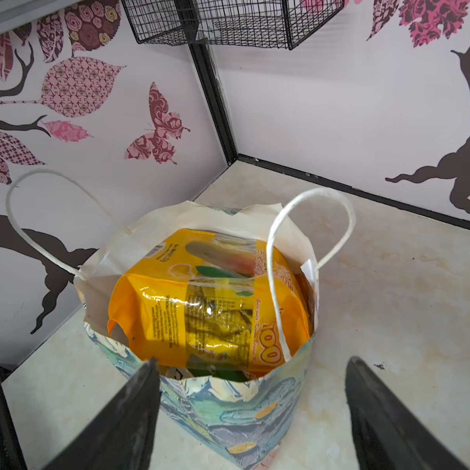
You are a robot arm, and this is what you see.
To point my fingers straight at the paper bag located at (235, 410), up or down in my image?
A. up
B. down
B.
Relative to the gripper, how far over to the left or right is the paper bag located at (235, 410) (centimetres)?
left: 0.8 centimetres
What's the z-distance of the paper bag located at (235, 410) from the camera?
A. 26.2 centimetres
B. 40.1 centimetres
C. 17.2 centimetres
C.
